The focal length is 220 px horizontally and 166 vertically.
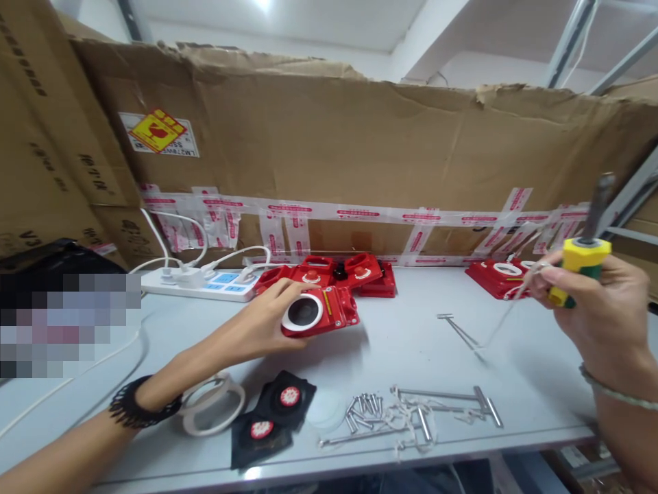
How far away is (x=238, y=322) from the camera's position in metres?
0.250

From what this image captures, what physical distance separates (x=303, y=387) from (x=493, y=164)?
1.763 feet

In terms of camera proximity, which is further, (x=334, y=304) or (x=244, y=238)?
(x=244, y=238)

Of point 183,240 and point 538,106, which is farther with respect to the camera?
point 183,240

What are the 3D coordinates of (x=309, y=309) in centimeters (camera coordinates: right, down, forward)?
(-2.2, 10.1, 27.4)

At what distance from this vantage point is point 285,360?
0.304 meters

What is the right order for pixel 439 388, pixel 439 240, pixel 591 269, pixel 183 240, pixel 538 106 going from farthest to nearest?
pixel 183 240 → pixel 439 240 → pixel 538 106 → pixel 439 388 → pixel 591 269

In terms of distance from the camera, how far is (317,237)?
1.595ft

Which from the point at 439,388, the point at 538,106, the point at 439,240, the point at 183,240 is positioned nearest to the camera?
the point at 439,388

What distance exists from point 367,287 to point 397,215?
20.3 centimetres

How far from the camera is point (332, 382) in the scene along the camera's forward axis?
10.69 inches

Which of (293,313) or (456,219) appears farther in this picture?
(456,219)

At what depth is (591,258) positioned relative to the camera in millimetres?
112

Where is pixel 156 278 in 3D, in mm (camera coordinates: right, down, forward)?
(-325, 80, 488)

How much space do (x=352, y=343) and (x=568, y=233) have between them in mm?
633

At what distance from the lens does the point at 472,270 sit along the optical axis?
485mm

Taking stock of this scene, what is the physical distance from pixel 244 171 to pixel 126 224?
288mm

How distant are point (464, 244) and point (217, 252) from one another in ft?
1.900

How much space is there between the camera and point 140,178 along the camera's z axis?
1.492 ft

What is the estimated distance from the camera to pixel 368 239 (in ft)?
1.584

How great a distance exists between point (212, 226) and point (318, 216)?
0.230 metres

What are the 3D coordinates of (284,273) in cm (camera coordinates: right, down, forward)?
(-8.3, 6.8, 44.6)

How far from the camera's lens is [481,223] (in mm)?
423
